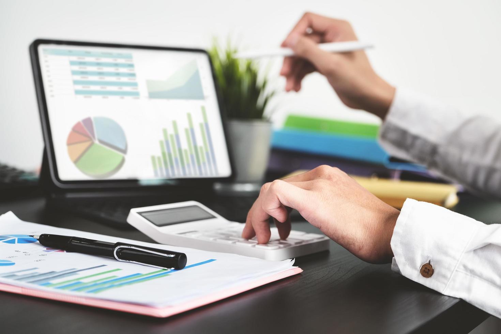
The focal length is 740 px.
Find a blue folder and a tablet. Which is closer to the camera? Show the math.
Blue folder: pixel (337, 148), depth: about 112.4 cm
Tablet: pixel (129, 115), depth: about 79.3 cm
Comparison: 79.3 < 112.4
Closer to the camera: tablet
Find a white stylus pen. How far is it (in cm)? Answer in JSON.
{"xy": [321, 45], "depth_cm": 89.7}
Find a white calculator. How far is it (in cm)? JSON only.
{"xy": [217, 232], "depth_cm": 62.7}
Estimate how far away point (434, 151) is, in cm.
93.4
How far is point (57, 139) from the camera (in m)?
0.749
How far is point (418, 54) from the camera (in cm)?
146.1
